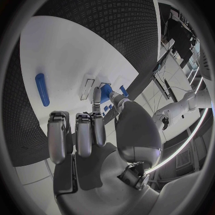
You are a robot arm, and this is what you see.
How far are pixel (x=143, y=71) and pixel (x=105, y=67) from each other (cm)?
31.6 cm
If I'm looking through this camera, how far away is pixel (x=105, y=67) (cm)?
13.7 cm
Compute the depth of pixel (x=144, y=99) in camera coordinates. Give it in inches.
48.6 in
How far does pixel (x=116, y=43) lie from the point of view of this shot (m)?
0.104 m
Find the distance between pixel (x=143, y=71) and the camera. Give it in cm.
32.5 cm
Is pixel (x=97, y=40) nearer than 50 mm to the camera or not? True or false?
false
